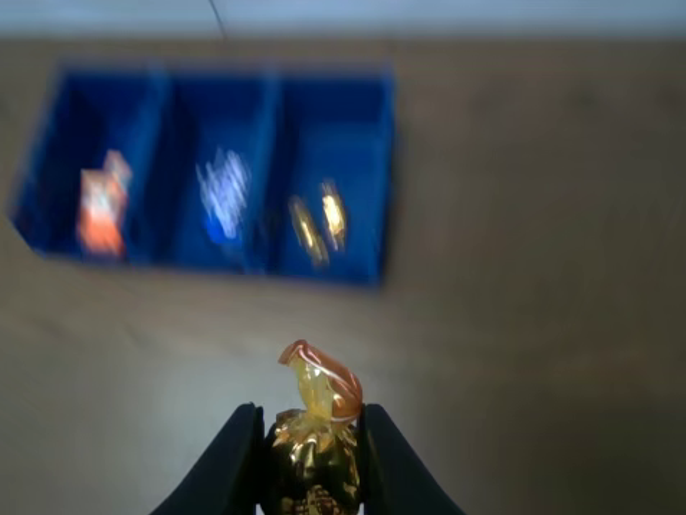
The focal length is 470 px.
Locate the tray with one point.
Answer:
(209, 177)

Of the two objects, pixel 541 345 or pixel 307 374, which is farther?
pixel 541 345

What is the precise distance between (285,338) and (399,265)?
116 millimetres

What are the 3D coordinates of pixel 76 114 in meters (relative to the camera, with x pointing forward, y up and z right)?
(0.415, 0.130, -0.242)

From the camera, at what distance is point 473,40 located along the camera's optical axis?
1.601 ft

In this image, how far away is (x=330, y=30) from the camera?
0.51 m

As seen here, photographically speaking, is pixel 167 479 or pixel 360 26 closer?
pixel 167 479

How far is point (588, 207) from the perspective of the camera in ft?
1.37

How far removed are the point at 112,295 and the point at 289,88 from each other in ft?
0.80

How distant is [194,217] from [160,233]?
45 mm

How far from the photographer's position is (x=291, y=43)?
505mm

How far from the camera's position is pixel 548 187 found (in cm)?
42.7

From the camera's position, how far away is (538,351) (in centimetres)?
37.9

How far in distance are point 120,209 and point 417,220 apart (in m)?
0.25

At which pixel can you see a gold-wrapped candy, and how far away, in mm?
(315, 417), 86 mm

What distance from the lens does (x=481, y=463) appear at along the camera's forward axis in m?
0.35

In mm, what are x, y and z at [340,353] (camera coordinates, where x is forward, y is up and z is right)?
(389, -79, -3)

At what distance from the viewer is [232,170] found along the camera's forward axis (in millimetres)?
408

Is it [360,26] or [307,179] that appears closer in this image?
[307,179]
